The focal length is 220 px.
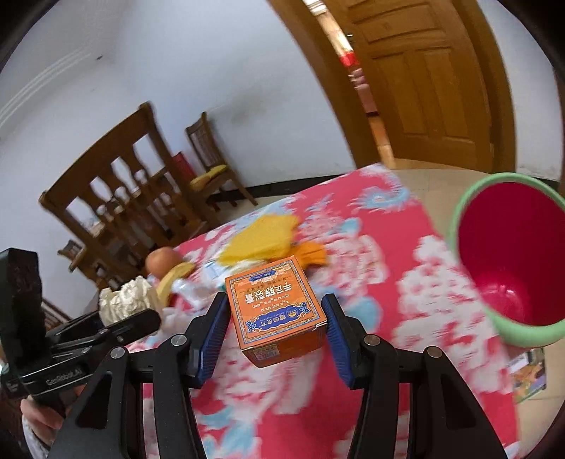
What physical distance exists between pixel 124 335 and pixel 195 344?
9.2 centimetres

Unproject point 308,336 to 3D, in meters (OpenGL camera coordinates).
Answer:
(0.016, -0.047, -0.101)

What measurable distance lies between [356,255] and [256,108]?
4.518 ft

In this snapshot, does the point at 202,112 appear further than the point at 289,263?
Yes

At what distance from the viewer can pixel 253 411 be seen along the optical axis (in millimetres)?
149

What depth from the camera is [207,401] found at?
0.172 meters

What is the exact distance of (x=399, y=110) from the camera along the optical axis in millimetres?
1060

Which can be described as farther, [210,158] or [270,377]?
[210,158]

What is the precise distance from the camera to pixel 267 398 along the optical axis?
155mm

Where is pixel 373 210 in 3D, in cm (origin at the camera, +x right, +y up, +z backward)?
(13.0, 4.2, -27.2)

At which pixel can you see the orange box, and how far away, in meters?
(275, 311), 0.106 meters

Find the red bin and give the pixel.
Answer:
(509, 254)

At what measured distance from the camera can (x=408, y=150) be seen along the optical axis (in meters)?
1.221

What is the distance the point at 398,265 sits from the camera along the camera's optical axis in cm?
19.3

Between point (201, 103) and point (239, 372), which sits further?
point (201, 103)

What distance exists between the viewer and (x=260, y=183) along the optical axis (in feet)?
5.997

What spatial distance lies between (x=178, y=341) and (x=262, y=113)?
4.850 feet

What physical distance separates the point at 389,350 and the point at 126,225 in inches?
25.94

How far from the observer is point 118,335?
112 millimetres
